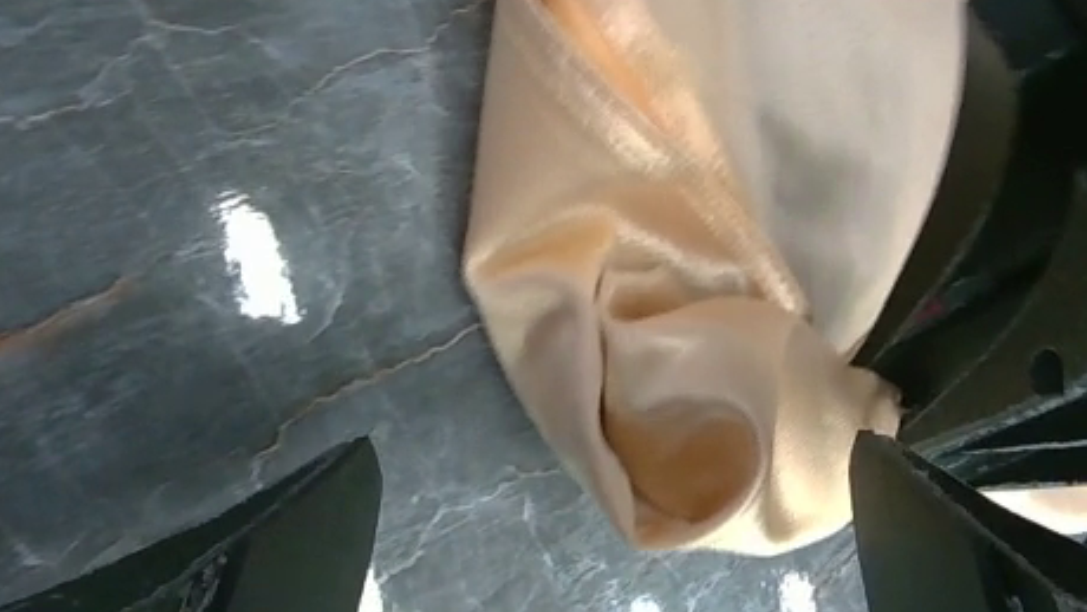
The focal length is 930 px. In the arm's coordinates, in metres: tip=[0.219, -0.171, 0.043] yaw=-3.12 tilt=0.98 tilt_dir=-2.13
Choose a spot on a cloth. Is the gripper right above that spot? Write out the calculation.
Cloth: pixel (721, 88)
Where the gripper would land: (491, 426)
Gap right in the image ≈ 0.056 m
Gap up in the image ≈ 0.068 m
Image right, in the arm's axes = (cos(yaw), sin(yaw)) = (cos(-3.12), sin(-3.12)) = (-1.000, -0.022)
Image up, in the arm's axes = (-sin(yaw), cos(yaw)) = (0.022, -1.000)
Move = gap right × image right + gap up × image up = 0.056 × (-1.000, -0.022) + 0.068 × (0.022, -1.000) = (-0.055, -0.069) m
New position = tip + move = (0.219, -0.171) + (-0.055, -0.069) = (0.164, -0.240) m
Distance to move = √((-0.055)² + (-0.069)²) = 0.088 m
Lined up (within 0.02 m)? 0.088 ≥ 0.02, so no
